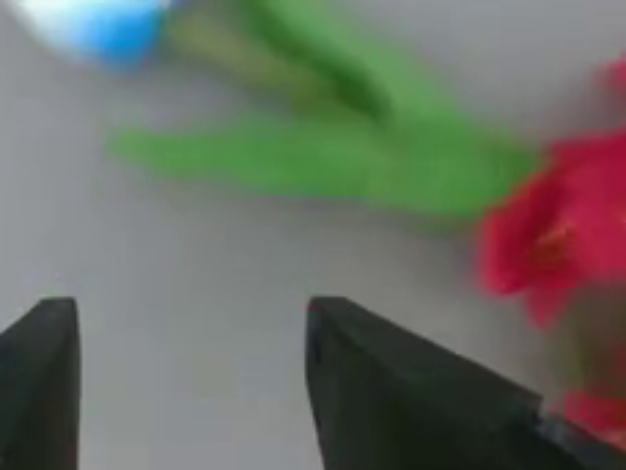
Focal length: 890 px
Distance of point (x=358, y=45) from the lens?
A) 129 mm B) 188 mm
B
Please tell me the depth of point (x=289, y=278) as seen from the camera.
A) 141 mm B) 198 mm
B
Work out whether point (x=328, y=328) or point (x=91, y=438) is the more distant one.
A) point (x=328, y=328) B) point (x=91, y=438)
B
